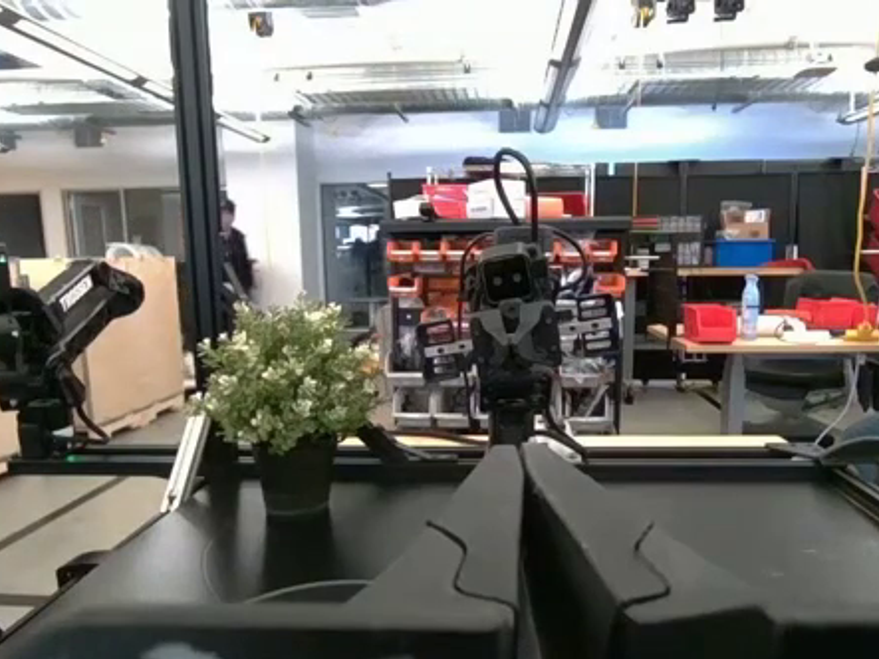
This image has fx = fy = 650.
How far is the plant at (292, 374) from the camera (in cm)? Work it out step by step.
True size ~ 15.8 cm
Opposite edges: (206, 386), (377, 364)
Size in pixels = sqrt((377 - 206)**2 + (386 - 364)**2) = 172 px
Depth = focal length * true size / size in pixels = 650 * 15.8 / 172 = 59.7 cm
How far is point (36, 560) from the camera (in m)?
2.333
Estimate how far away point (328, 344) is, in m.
0.589
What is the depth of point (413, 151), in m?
4.844
